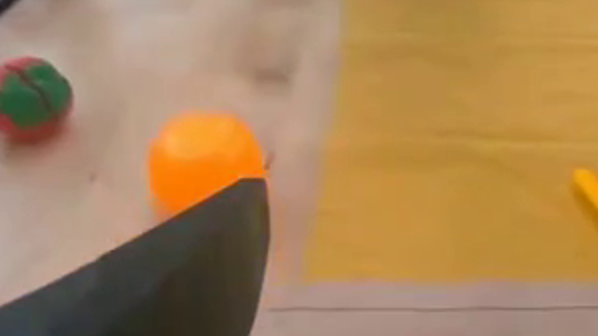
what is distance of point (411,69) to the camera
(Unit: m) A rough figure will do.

about 0.41 m

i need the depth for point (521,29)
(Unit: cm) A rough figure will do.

about 44 cm

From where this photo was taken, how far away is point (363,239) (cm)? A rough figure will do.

about 30 cm

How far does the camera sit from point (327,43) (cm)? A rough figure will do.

about 45 cm

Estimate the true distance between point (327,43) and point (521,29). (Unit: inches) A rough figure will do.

about 5 in

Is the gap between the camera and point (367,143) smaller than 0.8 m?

yes

